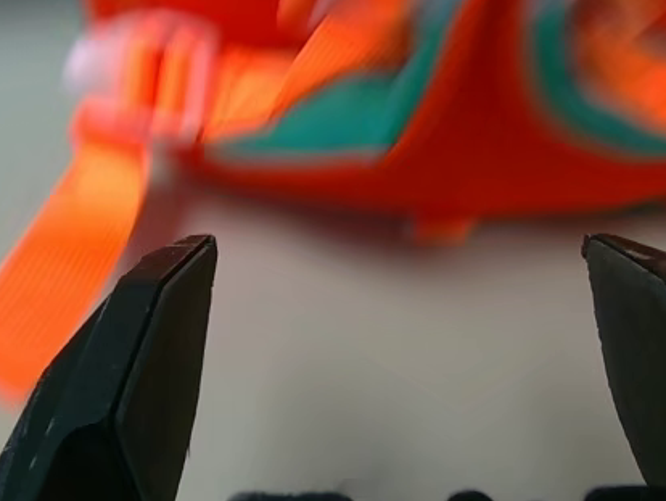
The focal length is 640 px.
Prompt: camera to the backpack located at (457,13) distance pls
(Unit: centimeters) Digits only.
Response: 14.6

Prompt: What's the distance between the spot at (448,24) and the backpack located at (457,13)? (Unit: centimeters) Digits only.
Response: 0.4

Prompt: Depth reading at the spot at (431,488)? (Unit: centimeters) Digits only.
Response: 18.8

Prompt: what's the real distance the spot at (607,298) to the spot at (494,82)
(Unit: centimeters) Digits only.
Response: 7.2

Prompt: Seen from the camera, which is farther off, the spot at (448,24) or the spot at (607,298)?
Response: spot at (448,24)

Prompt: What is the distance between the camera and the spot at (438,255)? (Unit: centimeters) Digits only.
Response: 24.2

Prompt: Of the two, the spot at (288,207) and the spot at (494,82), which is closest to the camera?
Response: spot at (494,82)

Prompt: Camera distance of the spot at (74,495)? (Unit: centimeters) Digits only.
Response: 7.7

